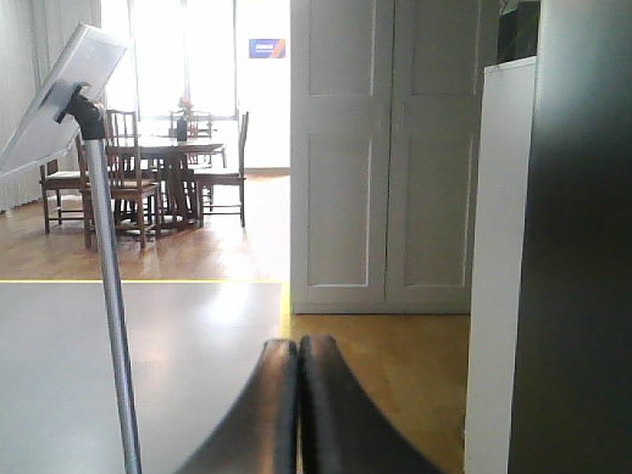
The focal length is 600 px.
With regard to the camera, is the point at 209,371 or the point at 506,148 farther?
the point at 209,371

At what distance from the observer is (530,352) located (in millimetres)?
1142

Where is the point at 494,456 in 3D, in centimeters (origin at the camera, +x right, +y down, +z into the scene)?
(43.8, 54.0, 152.1)

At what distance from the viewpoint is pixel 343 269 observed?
3014 mm

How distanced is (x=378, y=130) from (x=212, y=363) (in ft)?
4.299

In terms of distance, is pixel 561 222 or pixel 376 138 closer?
pixel 561 222

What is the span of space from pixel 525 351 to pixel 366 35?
1.976 meters

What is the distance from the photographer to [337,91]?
281.5 centimetres

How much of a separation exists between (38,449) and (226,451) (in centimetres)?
209.6

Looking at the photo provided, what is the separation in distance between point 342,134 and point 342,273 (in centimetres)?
68.9

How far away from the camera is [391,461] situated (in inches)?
2.95

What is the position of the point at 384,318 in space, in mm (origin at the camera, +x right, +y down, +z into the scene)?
(338, 404, 3000)

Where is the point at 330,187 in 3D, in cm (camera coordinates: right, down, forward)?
(6.6, -24.3, 292.1)

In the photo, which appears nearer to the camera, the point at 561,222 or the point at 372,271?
the point at 561,222

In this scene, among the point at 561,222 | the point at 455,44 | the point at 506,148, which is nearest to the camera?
the point at 561,222

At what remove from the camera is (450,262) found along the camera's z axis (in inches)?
119.18

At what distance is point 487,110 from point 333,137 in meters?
1.327

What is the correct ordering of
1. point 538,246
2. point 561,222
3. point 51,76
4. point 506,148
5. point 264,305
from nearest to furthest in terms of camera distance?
point 51,76 → point 561,222 → point 538,246 → point 506,148 → point 264,305

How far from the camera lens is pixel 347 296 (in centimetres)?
303.8

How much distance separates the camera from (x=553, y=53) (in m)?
0.942

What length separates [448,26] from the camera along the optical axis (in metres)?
2.770

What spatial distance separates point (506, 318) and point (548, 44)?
2.383ft

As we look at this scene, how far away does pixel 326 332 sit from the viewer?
9.225ft
